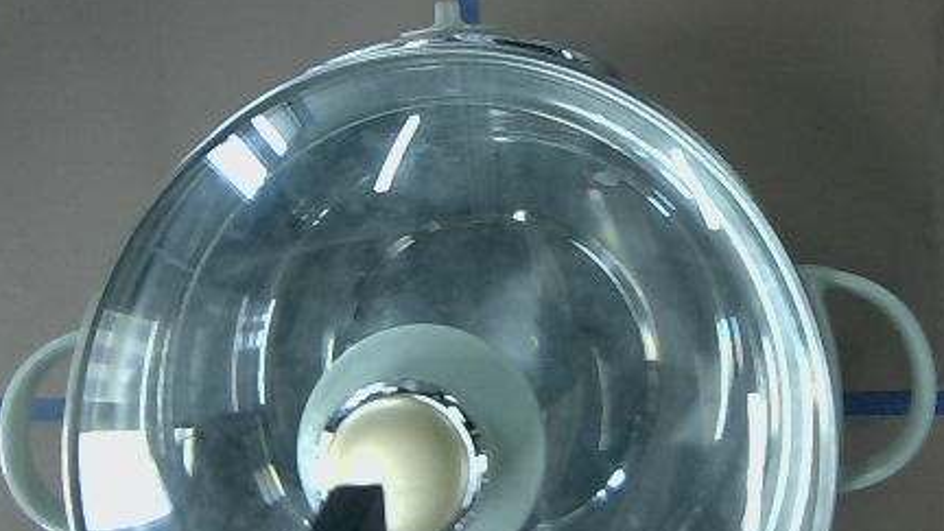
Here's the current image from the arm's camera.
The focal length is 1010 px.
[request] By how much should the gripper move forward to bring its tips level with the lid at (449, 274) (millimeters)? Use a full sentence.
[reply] The forward distance from the fingertips along the gripper's axis to the lid at (449, 274) is 242 millimeters.
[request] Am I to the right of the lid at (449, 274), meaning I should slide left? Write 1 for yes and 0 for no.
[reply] 1
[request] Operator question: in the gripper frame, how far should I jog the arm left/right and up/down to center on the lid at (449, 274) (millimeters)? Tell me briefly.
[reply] It's 78 millimeters left and 23 millimeters down.
